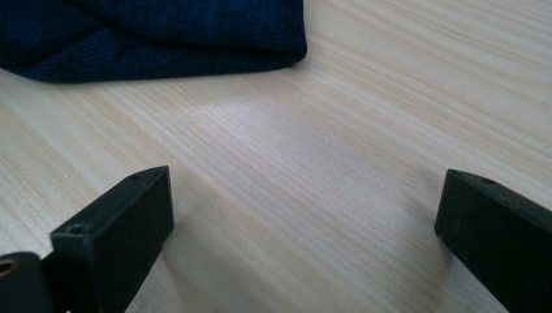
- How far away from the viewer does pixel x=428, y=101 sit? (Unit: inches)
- about 5.0 in
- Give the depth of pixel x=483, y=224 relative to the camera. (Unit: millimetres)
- about 69 mm
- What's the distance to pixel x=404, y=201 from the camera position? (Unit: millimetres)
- about 107 mm
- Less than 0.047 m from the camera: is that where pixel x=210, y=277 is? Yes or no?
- no
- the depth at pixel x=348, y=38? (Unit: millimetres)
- about 144 mm
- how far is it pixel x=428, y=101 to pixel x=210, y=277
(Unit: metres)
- about 0.116 m
